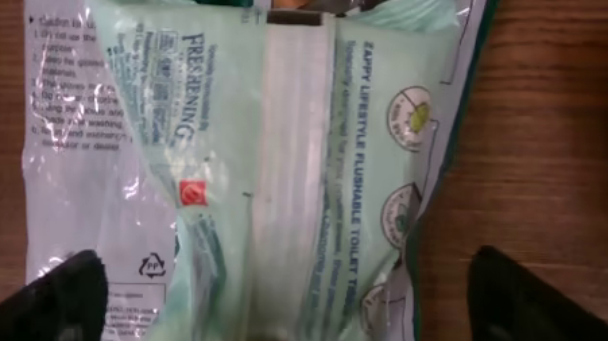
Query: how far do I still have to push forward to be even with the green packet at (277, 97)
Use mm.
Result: 7 millimetres.
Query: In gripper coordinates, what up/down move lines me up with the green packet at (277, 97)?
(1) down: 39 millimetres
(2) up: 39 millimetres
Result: 2
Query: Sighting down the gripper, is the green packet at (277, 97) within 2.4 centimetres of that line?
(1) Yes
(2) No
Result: 2
